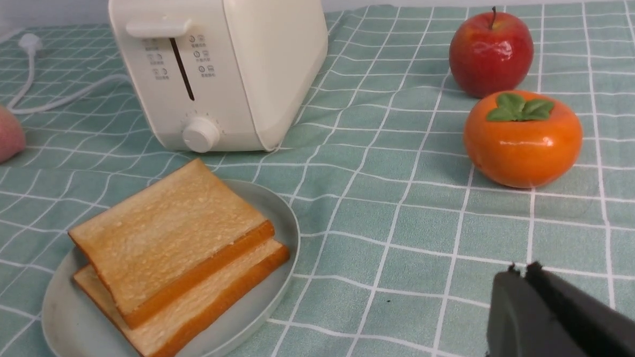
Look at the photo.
Does the plate near <278, 224> fall at a range of less than 20 cm from the camera? Answer yes or no. no
What is the direct line distance between the surface at <333, 28> and the plate near <278, 224>, in centimeters? 40.0
Estimate depth: the surface at <207, 44>. Measure in centimeters. 39.6
Along the viewing direction, how far away is the surface at <276, 292>, in centimeters? 33.7
Give the depth of the surface at <444, 350> relative to the camera. Measure in centimeters. 27.9
Please tell me the depth of the surface at <73, 268> as seen from the camera. Measure in centimeters. 37.7
